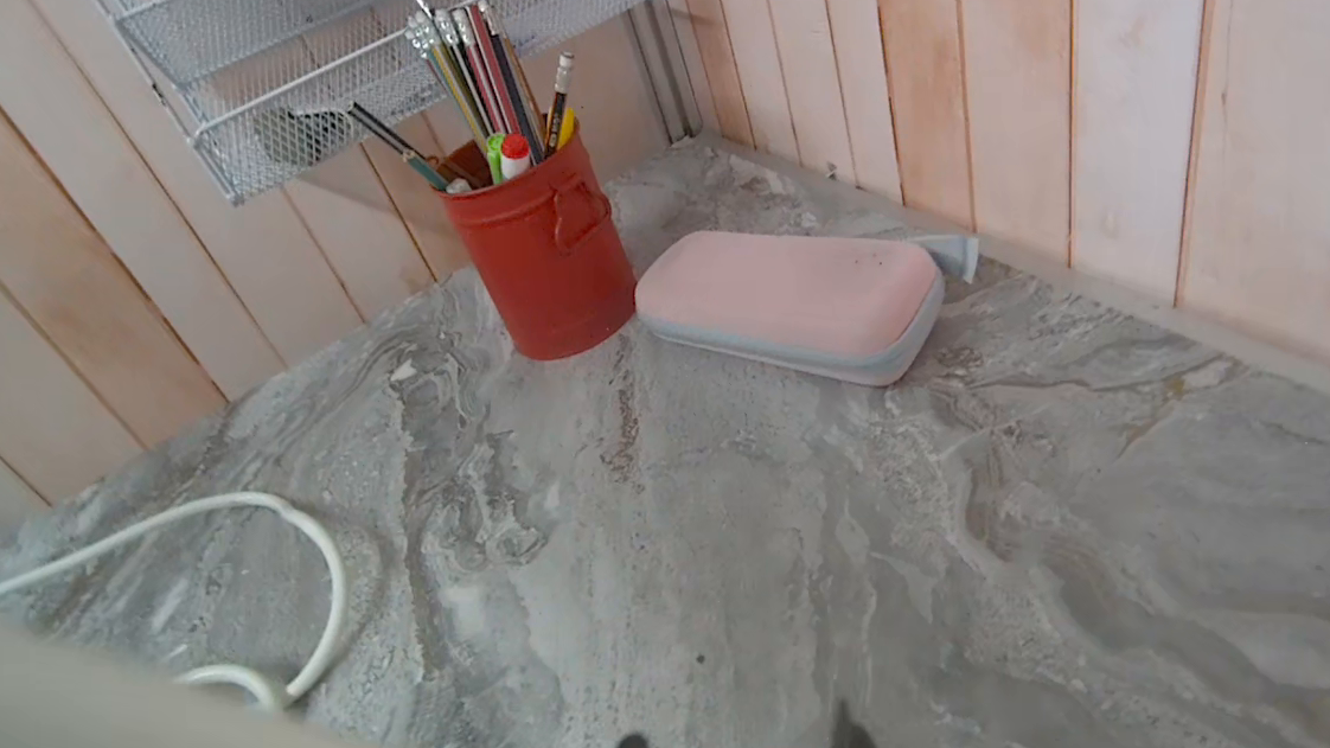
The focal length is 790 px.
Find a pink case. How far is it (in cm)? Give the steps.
Location: (792, 302)
Opposite edges: (805, 373), (807, 236)
Span in the image = sqrt((807 - 805)^2 + (373 - 236)^2) = 137 px
True span: about 7.7 cm
Distance = focal length * true span / span in the image = 790 * 7.7 / 137 = 44.4 cm
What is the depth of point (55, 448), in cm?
58.9
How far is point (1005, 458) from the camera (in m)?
0.346
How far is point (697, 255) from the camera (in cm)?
47.5
